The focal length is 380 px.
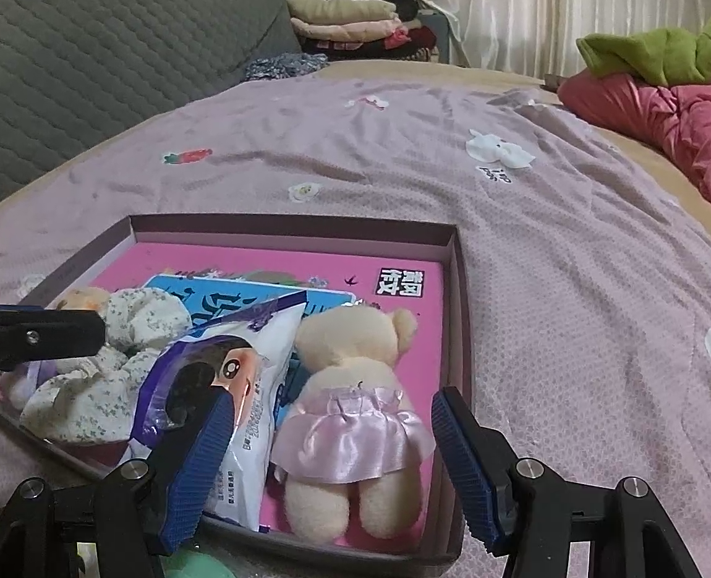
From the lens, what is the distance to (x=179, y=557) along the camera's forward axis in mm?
90

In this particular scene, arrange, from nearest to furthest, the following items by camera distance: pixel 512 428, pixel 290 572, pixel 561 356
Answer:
pixel 290 572
pixel 512 428
pixel 561 356

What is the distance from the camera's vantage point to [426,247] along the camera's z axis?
0.283 m

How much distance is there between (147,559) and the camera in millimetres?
46

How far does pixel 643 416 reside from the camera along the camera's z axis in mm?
159

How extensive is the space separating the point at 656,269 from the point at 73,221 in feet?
2.028

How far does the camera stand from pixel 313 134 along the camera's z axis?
0.513 meters

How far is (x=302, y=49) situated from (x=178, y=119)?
4.080ft

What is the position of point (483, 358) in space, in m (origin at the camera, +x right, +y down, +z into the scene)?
(0.071, 0.038, 0.202)

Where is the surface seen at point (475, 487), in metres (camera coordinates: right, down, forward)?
(0.028, 0.046, 0.077)

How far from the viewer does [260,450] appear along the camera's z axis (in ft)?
0.425

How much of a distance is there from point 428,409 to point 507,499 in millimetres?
106

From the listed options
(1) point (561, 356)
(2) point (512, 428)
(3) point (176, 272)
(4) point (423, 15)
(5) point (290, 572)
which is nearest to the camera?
(5) point (290, 572)

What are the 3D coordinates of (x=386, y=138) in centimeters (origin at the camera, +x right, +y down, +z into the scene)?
(4.4, -20.7, 49.6)

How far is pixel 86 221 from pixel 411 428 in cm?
42.4

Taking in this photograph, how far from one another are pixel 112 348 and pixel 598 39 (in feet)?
3.356

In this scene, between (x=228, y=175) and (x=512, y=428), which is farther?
(x=228, y=175)

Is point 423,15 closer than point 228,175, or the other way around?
point 228,175

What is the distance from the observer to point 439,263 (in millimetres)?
279

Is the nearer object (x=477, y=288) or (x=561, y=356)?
(x=561, y=356)

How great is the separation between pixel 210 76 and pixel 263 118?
0.631 m

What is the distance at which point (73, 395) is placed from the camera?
12.9cm

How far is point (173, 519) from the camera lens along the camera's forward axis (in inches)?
2.43
